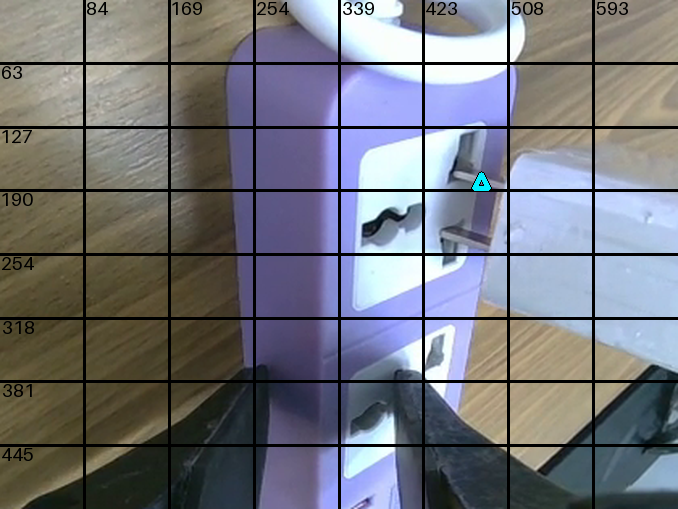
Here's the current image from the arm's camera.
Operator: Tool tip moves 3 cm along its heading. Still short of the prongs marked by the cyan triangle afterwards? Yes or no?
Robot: No.
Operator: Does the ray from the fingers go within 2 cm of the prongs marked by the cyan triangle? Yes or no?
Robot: No.
